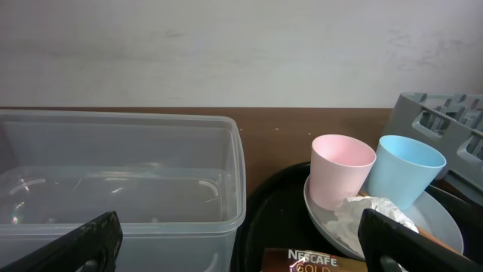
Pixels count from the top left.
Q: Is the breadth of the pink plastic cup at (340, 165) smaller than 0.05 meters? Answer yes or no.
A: no
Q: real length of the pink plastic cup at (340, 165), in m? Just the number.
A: 0.102
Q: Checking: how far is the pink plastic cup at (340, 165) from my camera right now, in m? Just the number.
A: 0.287
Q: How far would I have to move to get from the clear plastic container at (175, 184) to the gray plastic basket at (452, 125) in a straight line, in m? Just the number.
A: 0.457
